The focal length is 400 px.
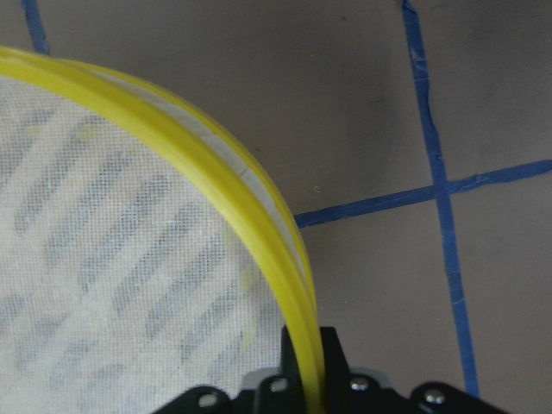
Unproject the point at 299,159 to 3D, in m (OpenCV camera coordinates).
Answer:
(0.015, -0.032, 0.276)

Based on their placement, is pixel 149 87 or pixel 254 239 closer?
pixel 254 239

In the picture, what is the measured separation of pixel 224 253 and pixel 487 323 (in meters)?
0.24

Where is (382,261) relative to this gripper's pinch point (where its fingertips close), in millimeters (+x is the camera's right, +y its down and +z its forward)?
(63, -18, 128)

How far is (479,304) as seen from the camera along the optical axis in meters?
0.29

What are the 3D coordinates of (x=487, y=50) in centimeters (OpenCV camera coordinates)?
(13.9, -10.3, 26.4)

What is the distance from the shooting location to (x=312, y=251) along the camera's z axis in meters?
0.29

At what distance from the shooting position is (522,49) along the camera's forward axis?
0.26 m

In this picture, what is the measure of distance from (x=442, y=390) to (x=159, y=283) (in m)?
0.10

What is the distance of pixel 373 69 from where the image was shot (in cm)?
26.6

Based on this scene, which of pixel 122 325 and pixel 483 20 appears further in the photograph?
pixel 483 20

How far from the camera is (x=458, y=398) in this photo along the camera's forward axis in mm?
104

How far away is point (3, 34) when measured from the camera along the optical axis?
263 mm

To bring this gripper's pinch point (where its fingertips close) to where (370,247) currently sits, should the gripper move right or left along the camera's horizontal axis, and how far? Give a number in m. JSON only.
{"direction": "right", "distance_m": 0.054}

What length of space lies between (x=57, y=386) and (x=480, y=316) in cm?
27.4

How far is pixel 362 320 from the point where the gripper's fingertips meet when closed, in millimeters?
147

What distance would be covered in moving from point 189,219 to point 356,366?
216mm

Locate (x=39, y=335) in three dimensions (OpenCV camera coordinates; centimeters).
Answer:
(-9.4, 5.1, 15.8)

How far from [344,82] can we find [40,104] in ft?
0.62

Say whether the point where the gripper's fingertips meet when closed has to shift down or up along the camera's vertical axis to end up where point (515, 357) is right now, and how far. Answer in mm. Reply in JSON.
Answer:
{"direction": "down", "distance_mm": 56}

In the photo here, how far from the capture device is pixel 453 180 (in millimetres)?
278

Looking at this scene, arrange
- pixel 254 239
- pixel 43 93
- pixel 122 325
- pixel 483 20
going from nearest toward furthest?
pixel 254 239 < pixel 43 93 < pixel 122 325 < pixel 483 20

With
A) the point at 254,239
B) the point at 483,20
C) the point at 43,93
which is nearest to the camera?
the point at 254,239

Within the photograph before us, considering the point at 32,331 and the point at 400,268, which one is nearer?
the point at 32,331

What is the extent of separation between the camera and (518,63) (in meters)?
0.27

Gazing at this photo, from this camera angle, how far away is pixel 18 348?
0.16 metres

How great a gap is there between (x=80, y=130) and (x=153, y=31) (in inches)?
6.06
